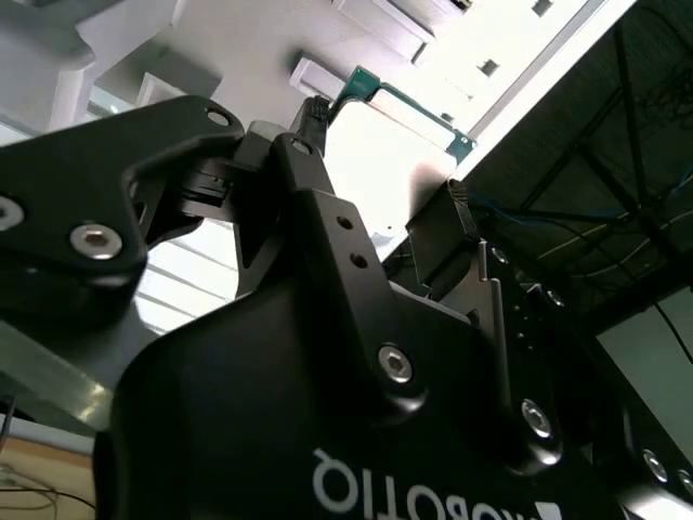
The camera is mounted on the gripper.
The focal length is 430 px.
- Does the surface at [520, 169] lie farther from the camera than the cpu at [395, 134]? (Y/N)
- Y.
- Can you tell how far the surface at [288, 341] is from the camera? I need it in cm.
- 7.3 cm.
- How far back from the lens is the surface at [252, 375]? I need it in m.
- 0.065 m.
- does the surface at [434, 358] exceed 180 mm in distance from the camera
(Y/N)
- N.
